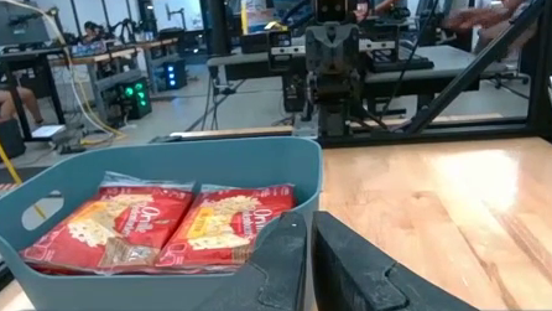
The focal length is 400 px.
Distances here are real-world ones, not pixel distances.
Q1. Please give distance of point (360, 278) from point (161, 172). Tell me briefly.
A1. Best guess: 0.406 metres.

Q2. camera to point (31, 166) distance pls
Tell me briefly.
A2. It's roughly 3.719 metres from the lens.

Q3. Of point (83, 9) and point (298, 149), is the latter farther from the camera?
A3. no

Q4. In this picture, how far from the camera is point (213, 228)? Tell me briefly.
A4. Around 0.335 metres.

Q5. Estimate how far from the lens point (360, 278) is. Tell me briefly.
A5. It's 0.069 metres away.

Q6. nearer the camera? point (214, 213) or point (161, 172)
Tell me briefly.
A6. Pretty sure it's point (214, 213).

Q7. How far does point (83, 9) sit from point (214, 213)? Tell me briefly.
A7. That's roughly 5.647 metres.

